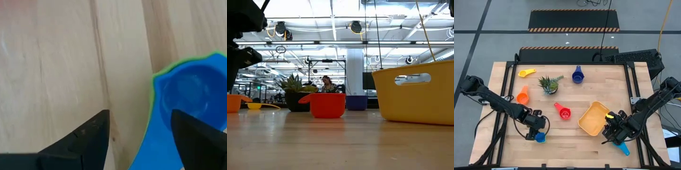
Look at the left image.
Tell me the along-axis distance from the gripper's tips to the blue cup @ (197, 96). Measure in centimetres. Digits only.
3.6
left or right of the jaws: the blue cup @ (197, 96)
right
